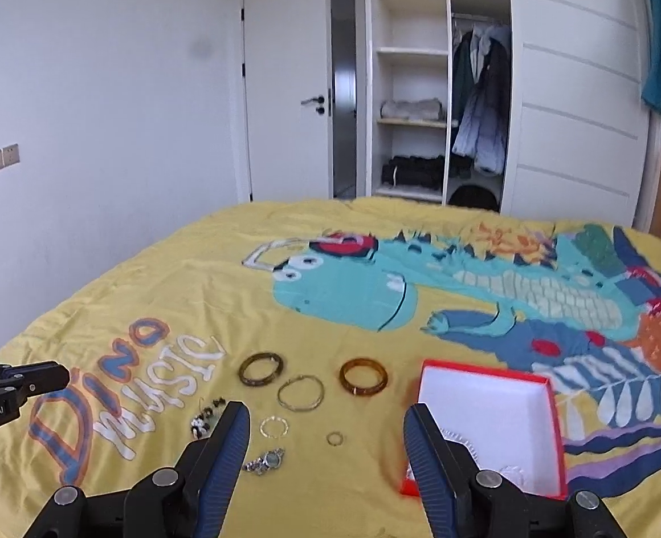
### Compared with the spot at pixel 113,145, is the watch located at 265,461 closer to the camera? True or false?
True

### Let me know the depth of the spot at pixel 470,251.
942 millimeters

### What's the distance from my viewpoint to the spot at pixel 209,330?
627 millimeters

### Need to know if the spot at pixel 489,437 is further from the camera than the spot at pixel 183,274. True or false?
False

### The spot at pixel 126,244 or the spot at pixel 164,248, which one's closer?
The spot at pixel 164,248

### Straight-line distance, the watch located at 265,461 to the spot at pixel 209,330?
313 millimeters

